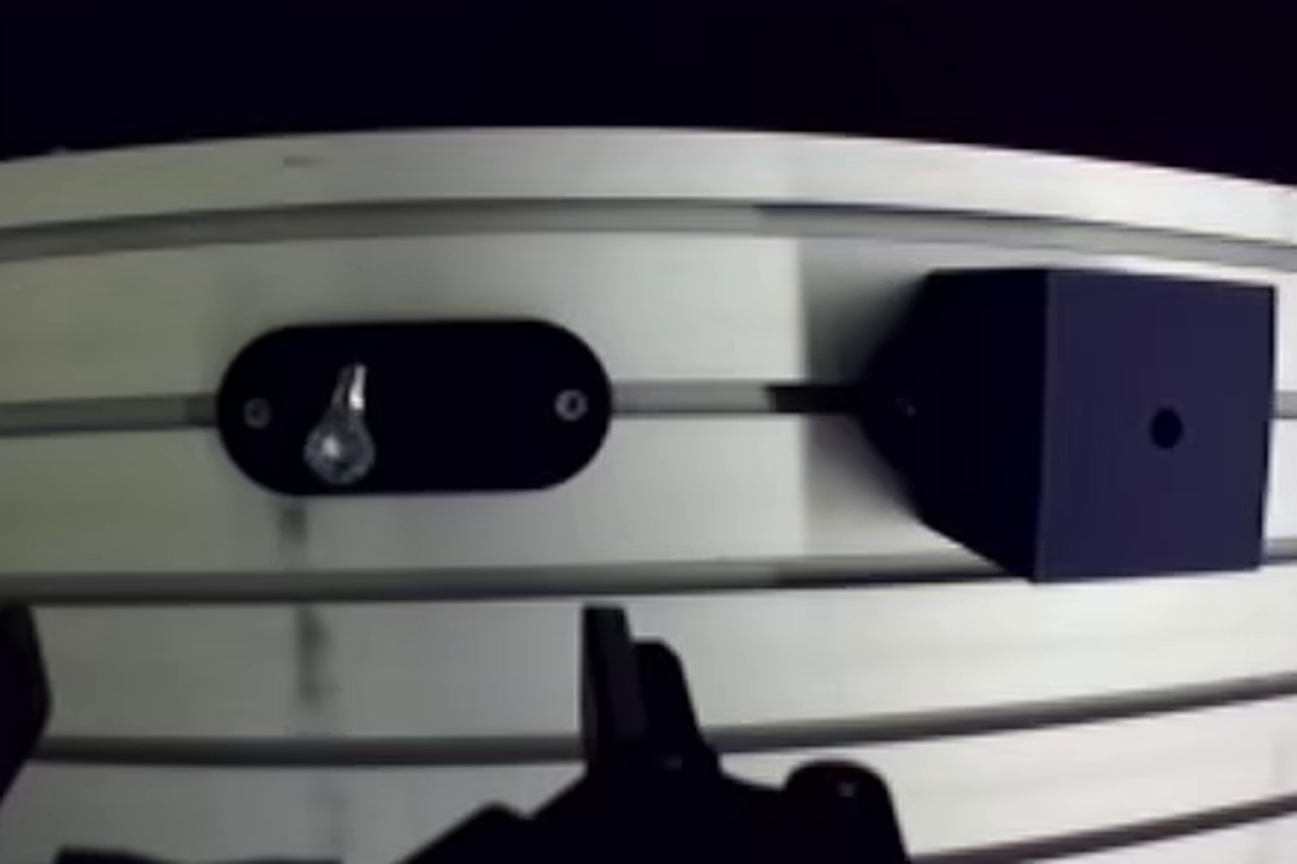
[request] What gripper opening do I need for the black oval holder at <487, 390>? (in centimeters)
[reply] 4cm
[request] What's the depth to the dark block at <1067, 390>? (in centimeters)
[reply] 24cm
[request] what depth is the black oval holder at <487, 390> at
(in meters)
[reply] 0.29m
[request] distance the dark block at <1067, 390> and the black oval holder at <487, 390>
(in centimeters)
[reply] 15cm
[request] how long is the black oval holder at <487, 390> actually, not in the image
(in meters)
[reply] 0.10m
